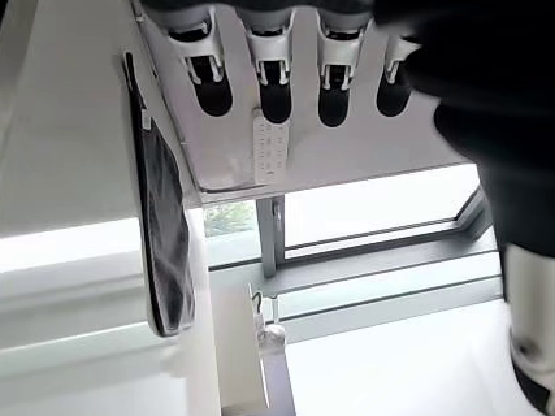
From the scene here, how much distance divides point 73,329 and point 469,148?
0.744ft

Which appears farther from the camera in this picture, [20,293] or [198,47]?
[20,293]

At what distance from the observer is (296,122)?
2.604 feet

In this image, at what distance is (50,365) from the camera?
0.654 feet

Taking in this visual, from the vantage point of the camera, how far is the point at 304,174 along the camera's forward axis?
93.3 cm

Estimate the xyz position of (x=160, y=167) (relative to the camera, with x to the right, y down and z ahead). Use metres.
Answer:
(-0.132, -0.047, 0.484)

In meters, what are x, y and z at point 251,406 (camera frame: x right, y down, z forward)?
(-0.053, 0.411, 0.872)

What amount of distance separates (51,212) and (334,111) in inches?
6.03

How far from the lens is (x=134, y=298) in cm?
34.1

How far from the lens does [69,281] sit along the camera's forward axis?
234 millimetres

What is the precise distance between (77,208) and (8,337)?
100 millimetres

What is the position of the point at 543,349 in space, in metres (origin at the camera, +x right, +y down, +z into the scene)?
(0.056, 0.030, 0.081)

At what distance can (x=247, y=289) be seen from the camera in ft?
3.401

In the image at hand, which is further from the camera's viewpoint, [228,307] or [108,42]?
[228,307]

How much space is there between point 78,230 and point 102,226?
39 mm

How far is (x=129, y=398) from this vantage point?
0.294m

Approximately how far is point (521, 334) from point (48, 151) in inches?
9.32

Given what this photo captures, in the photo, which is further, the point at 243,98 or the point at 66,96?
the point at 243,98

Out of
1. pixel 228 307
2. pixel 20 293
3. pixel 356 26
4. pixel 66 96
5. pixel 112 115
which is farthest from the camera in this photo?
pixel 228 307

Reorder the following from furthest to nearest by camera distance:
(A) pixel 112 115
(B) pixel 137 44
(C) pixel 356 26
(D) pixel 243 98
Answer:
(D) pixel 243 98, (B) pixel 137 44, (A) pixel 112 115, (C) pixel 356 26

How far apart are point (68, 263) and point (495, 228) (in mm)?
222

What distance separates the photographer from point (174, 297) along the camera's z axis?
0.460 metres

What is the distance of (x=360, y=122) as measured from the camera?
821 mm
